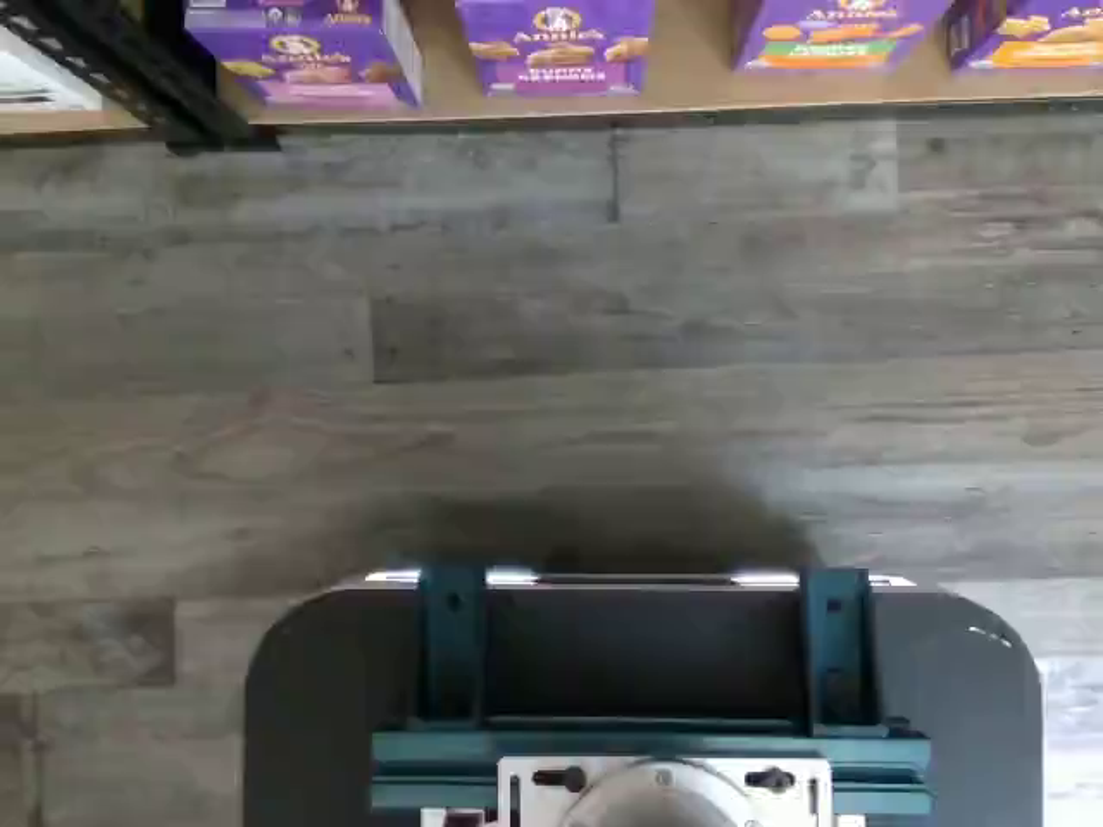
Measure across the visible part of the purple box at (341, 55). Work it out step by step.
Real size ≈ 16.1 cm
Endpoints: (214, 55), (419, 55)
Size in pixels = 419 - 214 = 205 px
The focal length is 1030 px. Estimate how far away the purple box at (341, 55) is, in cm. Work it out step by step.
Distance = focal length · real size / size in pixels = 1030 · 16.1 / 205 = 80.9 cm
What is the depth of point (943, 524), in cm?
97.6
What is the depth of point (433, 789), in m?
0.601
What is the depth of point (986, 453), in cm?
97.5
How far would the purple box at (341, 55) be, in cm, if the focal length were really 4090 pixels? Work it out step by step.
Distance = focal length · real size / size in pixels = 4090 · 16.1 / 205 = 321.2 cm
